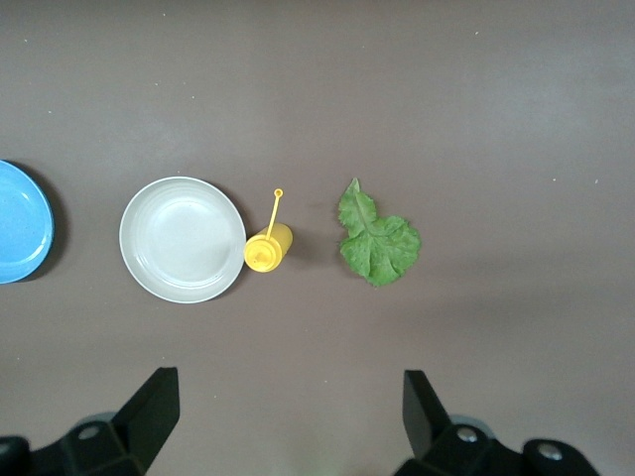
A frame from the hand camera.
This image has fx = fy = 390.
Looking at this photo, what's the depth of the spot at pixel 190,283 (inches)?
Roughly 24.3 inches from the viewpoint.

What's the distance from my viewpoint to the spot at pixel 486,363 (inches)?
Its depth is about 25.1 inches.

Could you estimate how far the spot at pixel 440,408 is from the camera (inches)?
Estimated at 4.7 inches.

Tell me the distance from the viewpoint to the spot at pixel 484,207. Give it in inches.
23.6 inches, roughly.

